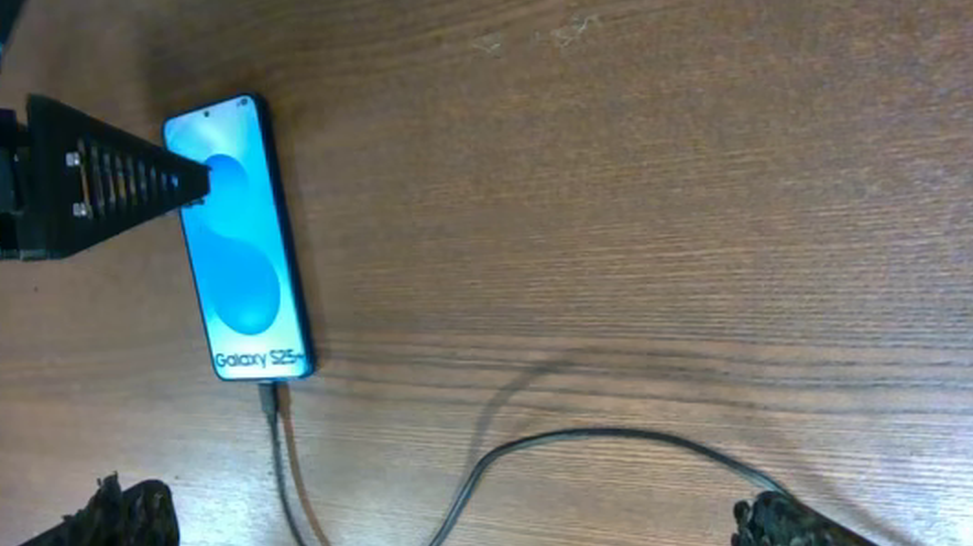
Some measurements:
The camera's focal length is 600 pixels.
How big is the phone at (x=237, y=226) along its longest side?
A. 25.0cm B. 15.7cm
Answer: B
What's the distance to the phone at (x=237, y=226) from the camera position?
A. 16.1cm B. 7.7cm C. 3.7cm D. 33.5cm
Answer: D
